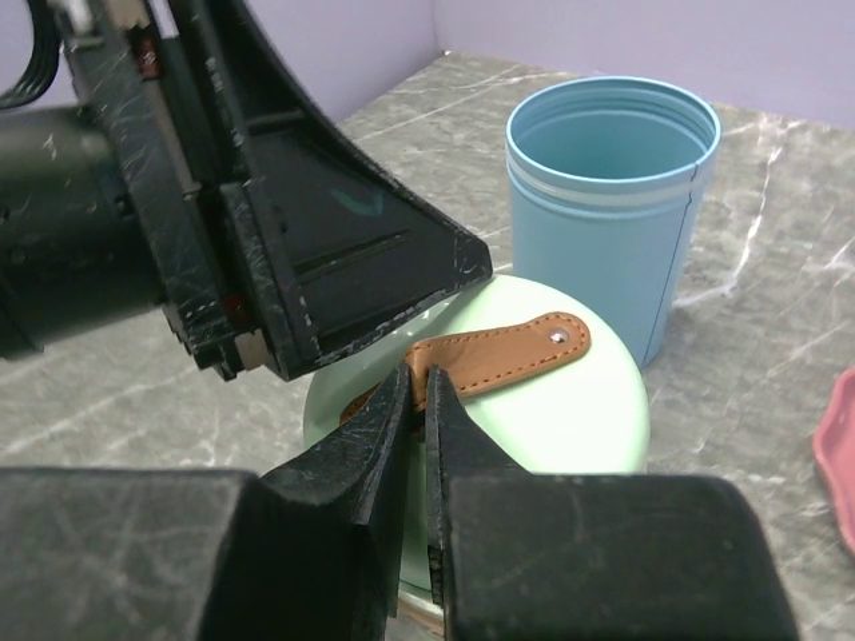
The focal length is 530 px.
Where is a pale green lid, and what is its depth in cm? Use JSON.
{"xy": [577, 419], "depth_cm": 15.5}
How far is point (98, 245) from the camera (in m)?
0.120
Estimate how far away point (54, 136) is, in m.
0.117
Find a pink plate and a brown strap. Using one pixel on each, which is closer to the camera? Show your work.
Pink plate: at (835, 433), depth ≈ 28.7 cm
Brown strap: at (488, 359), depth ≈ 16.0 cm
Compare the depths: 16.0 < 28.7
Closer: brown strap
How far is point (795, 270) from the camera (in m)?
0.388
